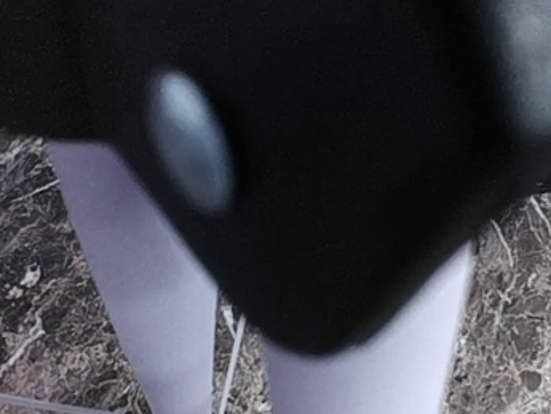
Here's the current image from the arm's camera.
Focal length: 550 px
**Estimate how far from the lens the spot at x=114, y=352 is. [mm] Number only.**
302

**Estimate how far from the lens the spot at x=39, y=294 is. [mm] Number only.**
315

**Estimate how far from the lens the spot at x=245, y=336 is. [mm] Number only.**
320

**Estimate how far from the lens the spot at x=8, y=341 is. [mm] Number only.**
295

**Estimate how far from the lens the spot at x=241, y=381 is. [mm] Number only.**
303

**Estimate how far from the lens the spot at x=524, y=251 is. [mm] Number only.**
386

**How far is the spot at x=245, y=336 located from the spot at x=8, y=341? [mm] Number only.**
144

